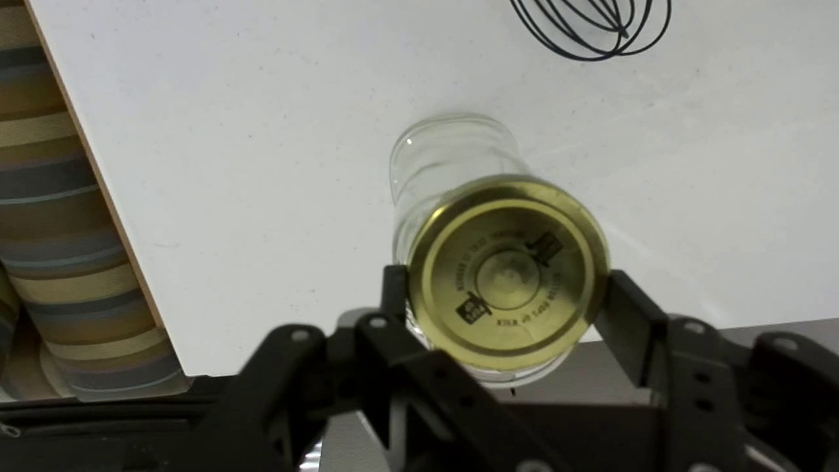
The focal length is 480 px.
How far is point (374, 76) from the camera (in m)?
0.298
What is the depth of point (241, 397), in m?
0.092
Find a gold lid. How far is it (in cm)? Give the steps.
Location: (485, 229)
Endpoints: (424, 223), (590, 324)
Span in pixels = √((590 - 424)² + (324 - 223)²) = 194 px
Actual span ≈ 6.2 cm
Distance from the camera = focal length × actual span / span in pixels = 480 × 6.2 / 194 = 15.3 cm
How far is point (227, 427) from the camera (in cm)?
8.5
